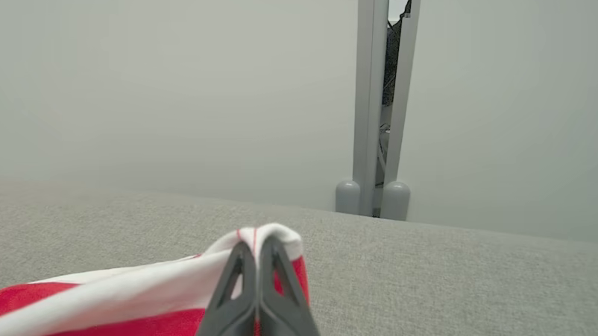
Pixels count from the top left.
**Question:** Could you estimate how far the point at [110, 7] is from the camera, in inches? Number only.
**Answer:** 21.9

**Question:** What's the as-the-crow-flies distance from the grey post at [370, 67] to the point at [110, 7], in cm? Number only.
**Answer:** 39.4

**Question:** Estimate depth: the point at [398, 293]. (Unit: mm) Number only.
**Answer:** 229

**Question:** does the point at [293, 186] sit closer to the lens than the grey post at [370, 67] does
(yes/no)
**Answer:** no

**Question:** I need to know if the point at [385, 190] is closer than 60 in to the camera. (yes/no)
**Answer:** yes

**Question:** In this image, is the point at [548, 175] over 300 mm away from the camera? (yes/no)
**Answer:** yes

